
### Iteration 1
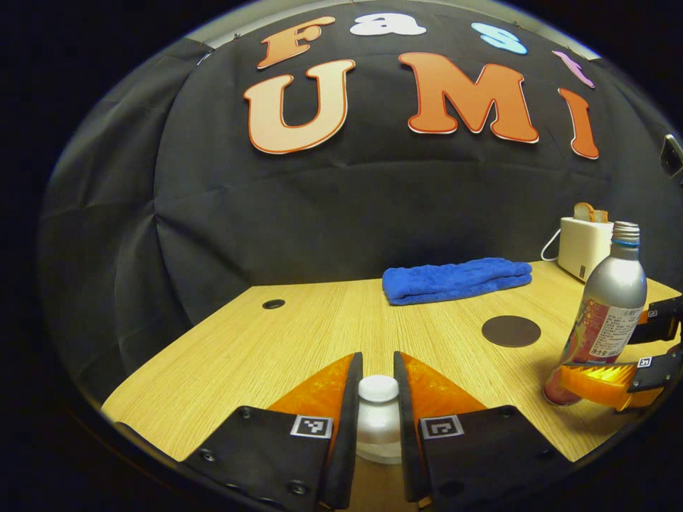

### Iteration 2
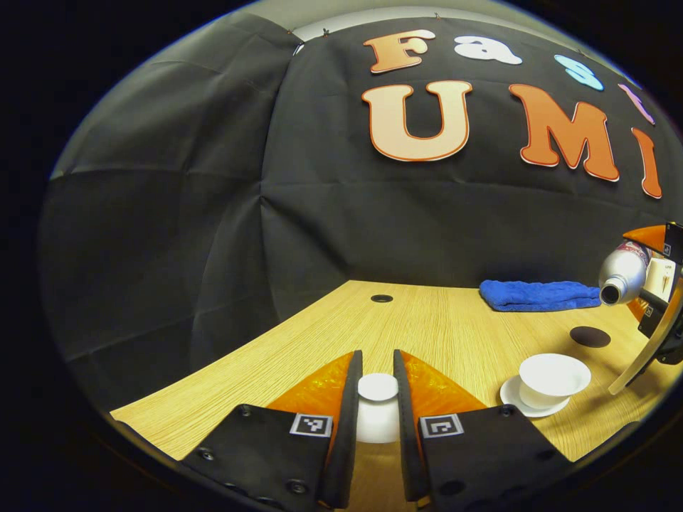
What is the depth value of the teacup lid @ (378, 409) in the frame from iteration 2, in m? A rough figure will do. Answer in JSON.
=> {"answer_m": 0.08}
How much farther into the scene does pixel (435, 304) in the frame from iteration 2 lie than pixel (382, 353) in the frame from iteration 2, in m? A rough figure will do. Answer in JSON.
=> {"answer_m": 0.20}
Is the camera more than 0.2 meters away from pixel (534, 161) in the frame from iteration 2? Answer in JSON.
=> {"answer": true}
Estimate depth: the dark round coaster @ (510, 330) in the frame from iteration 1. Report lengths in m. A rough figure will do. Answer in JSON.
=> {"answer_m": 0.26}
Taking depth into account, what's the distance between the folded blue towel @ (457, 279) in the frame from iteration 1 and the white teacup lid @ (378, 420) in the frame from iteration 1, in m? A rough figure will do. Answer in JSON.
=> {"answer_m": 0.44}
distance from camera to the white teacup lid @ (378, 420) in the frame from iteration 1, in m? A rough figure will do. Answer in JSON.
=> {"answer_m": 0.08}
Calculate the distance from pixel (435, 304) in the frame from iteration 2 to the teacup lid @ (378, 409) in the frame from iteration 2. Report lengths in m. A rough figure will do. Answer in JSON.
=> {"answer_m": 0.48}
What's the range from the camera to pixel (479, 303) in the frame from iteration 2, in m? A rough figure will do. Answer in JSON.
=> {"answer_m": 0.49}
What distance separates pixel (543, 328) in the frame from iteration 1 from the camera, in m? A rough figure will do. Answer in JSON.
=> {"answer_m": 0.23}
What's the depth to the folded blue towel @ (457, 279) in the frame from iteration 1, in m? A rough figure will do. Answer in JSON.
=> {"answer_m": 0.45}
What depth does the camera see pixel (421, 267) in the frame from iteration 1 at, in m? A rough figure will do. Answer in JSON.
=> {"answer_m": 0.56}
